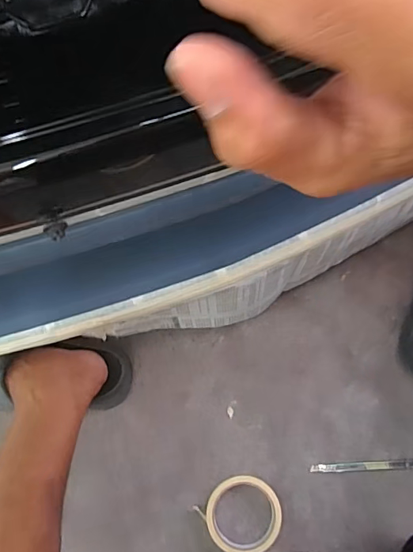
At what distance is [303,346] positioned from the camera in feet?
2.173

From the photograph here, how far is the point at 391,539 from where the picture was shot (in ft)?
1.904

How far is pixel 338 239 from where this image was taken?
541mm

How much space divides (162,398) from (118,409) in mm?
64

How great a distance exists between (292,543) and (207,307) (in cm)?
33.6

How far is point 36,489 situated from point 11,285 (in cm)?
21.5

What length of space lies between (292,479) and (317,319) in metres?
0.228

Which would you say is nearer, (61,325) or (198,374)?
(61,325)

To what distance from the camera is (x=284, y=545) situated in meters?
0.588

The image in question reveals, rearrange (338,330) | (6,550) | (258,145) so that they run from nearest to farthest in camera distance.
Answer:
1. (258,145)
2. (6,550)
3. (338,330)

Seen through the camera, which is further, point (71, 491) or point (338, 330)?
point (338, 330)

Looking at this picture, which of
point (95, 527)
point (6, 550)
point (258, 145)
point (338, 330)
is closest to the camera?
point (258, 145)

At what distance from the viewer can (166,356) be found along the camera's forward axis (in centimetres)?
67.0

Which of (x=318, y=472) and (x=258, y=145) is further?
(x=318, y=472)

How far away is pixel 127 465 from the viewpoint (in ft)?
2.035

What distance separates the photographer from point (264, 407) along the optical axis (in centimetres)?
64.5

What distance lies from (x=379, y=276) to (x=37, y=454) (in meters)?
0.533

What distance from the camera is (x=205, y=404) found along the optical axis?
0.648m

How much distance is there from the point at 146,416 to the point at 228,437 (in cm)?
12.2

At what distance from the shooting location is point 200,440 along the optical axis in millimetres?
632

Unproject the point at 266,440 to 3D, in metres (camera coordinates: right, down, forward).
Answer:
(0.084, 0.232, 0.632)

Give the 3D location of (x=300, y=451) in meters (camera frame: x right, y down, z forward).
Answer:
(0.132, 0.245, 0.626)

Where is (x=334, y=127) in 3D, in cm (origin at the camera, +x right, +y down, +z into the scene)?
(3.5, -4.1, 13.0)
